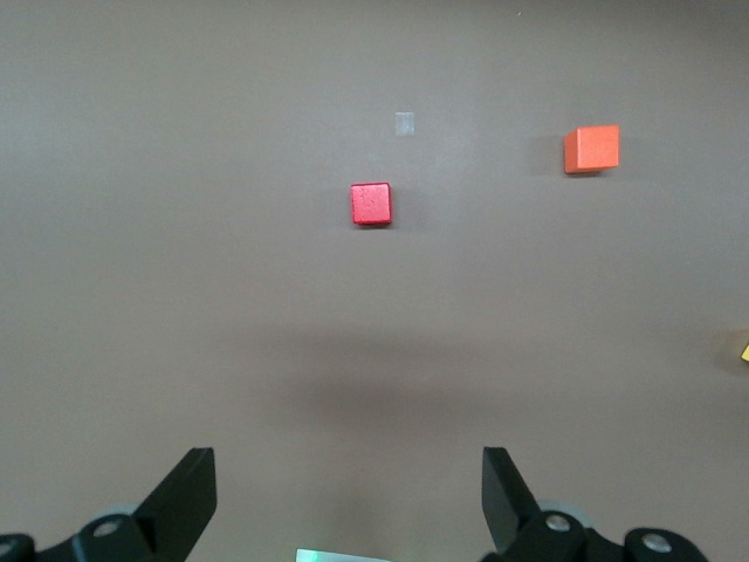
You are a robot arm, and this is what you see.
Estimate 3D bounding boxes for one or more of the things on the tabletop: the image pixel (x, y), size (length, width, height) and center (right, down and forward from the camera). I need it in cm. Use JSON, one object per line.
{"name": "orange cube", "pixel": [586, 149], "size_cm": [5.3, 5.3, 4.8], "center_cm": [27.0, -16.3, 56.7]}

